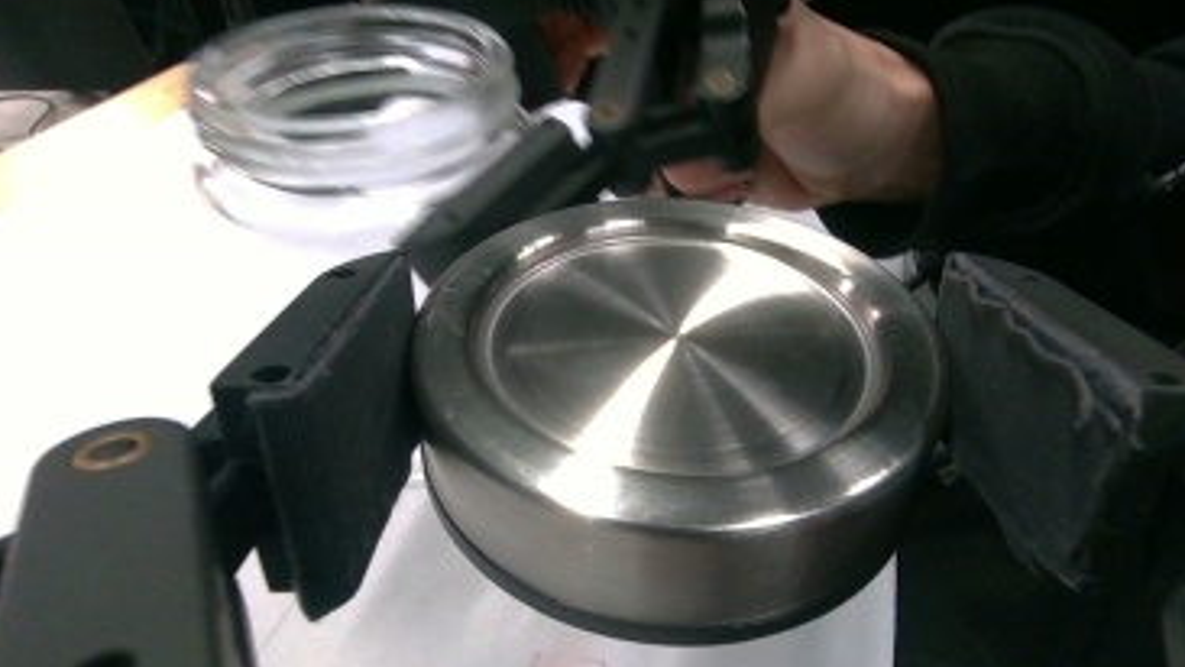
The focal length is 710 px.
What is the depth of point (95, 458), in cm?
7.0
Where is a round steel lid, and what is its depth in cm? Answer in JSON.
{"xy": [675, 361], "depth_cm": 10.3}
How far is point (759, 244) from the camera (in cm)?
12.7
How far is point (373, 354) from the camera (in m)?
0.089
